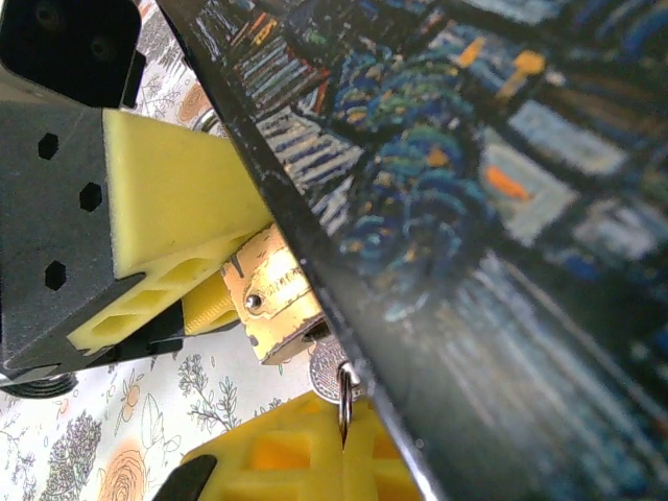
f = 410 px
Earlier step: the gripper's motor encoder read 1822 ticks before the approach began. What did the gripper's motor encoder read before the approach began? The encoder read 1822 ticks.
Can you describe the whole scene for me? Yellow gripper fingers with black mounts reach in around a worn brass padlock over a white surface printed with flowers and plants. A dark panel with a painterly picture in blues, greens and orange fills much of the right side. A thin metal ring and part of a round silvery disc are visible near the panel's edge.
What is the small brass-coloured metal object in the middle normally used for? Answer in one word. Locking
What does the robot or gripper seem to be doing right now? It seems to be reaching its yellow fingers around a worn padlock, perhaps to grasp it.
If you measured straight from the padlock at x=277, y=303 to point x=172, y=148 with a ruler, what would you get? 38 millimeters.
